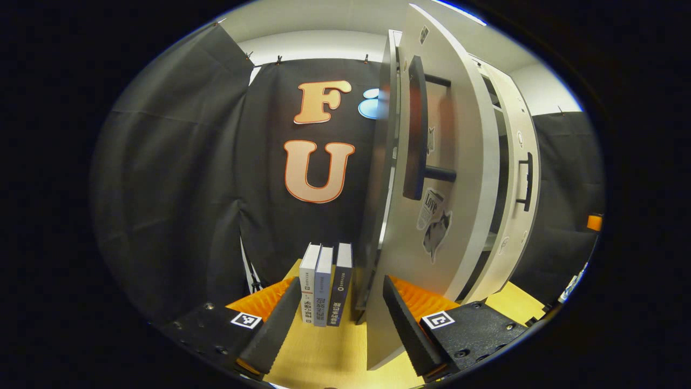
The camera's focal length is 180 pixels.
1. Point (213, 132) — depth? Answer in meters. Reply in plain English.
Point (213, 132) sits 0.518 m from the camera.
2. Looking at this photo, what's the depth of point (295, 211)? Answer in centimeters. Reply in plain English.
Point (295, 211) is at a depth of 77.9 cm.
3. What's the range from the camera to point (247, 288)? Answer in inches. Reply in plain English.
From where the picture was taken, point (247, 288) is about 29.9 in away.
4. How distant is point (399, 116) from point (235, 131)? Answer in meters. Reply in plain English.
As the crow flies, point (235, 131) to point (399, 116) is 0.750 m.
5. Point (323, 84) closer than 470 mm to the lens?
No.
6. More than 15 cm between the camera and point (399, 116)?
Yes.
